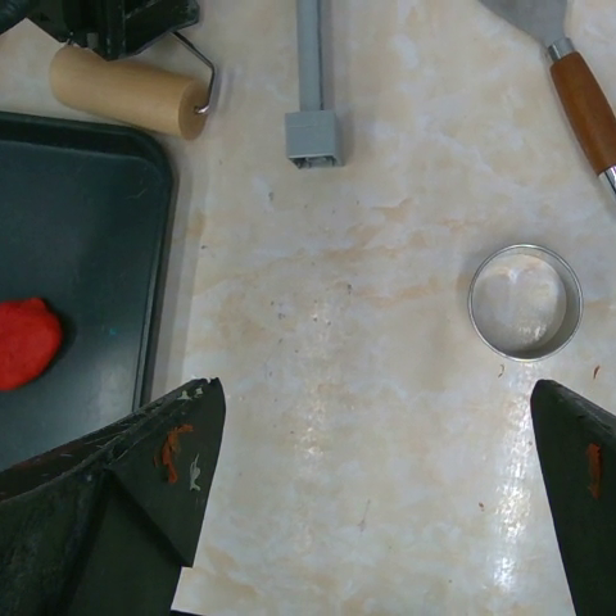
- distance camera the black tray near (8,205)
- 40.4 centimetres
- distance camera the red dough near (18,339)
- 38.8 centimetres
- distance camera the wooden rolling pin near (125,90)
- 35.3 centimetres
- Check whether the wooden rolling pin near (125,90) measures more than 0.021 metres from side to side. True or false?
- true
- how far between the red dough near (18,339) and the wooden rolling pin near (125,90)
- 18.9 centimetres
